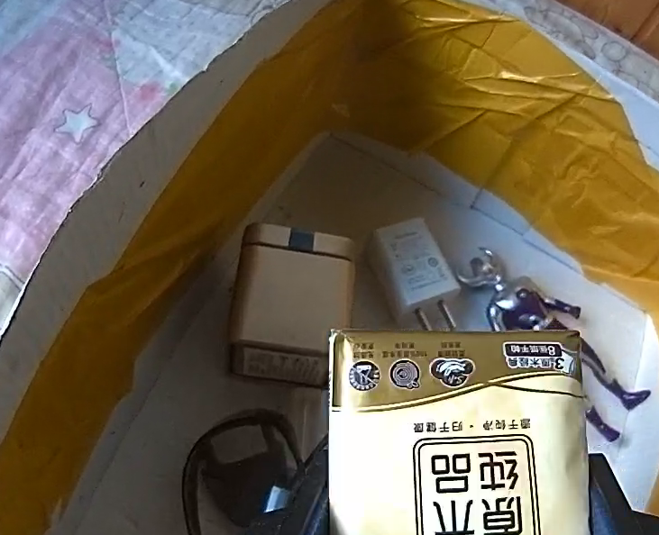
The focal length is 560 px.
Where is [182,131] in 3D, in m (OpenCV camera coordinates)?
(-0.047, -0.042, 0.166)

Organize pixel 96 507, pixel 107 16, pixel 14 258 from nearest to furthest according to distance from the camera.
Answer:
pixel 96 507 → pixel 14 258 → pixel 107 16

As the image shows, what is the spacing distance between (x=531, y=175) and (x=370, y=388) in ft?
0.644

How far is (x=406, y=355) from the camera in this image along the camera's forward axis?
107mm

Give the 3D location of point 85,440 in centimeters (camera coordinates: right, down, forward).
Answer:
(-9.3, 6.0, 18.5)

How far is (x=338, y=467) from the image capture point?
0.099m

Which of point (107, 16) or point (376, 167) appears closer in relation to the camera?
point (376, 167)

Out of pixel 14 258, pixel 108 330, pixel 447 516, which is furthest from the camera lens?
pixel 14 258

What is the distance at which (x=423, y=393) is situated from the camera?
103 millimetres

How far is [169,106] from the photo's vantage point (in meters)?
0.151

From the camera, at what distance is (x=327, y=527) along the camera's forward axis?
0.096 m

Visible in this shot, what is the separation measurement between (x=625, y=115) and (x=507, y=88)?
0.174 ft

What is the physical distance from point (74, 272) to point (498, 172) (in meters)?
0.208

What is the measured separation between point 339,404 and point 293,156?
194mm

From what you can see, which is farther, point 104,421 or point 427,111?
point 427,111

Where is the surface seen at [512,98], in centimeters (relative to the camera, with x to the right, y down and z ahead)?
(7.9, -7.7, 23.2)

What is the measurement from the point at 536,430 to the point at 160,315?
6.17 inches

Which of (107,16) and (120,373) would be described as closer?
(120,373)

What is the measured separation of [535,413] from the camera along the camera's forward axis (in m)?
0.098

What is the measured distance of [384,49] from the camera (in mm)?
245

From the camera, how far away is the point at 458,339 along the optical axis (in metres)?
0.107

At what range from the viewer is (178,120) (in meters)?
0.161

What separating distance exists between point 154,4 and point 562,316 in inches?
13.19
